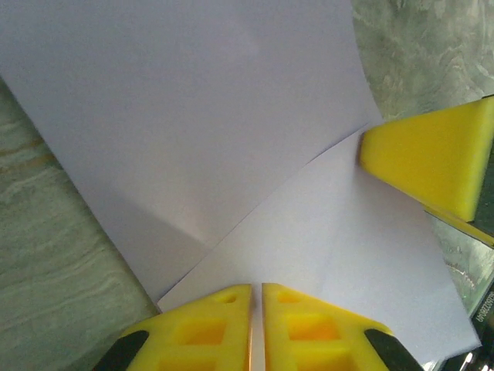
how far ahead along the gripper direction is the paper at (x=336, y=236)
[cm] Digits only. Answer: 3.0
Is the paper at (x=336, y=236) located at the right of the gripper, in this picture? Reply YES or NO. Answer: YES
